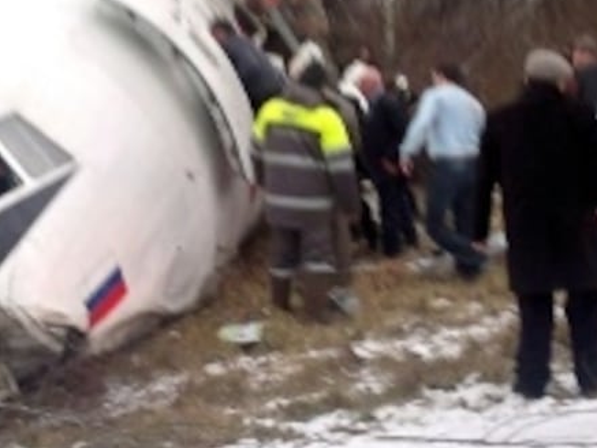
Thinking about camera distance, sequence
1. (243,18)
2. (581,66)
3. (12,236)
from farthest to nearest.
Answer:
1. (243,18)
2. (581,66)
3. (12,236)

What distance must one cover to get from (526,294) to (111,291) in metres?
3.04

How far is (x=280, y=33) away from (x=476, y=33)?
8.09 metres

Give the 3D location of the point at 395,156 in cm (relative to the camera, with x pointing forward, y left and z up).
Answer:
(1155, -71, 50)

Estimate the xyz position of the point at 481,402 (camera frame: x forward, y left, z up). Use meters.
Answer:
(7.45, -0.86, -0.84)

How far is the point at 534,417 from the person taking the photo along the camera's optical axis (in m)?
6.99

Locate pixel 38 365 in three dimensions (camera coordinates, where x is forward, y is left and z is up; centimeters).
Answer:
(868, 146, -80)

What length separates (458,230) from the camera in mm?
11061

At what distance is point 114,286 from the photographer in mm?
9375

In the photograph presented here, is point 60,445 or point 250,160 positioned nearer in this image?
point 60,445

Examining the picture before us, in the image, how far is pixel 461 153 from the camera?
10.7 m

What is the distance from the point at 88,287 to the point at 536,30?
14.1 m

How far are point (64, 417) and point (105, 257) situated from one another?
202 centimetres

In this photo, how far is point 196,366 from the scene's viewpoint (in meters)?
9.36

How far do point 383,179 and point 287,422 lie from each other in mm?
4385

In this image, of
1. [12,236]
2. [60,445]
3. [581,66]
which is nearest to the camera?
[60,445]

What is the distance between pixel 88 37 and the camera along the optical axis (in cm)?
1059

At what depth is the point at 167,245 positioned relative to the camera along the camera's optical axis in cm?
1010

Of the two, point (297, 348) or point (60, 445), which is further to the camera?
point (297, 348)

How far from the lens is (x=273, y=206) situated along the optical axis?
32.7ft

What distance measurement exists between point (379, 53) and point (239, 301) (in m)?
10.0

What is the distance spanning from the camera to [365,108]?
1220 centimetres

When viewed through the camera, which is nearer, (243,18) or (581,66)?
(581,66)
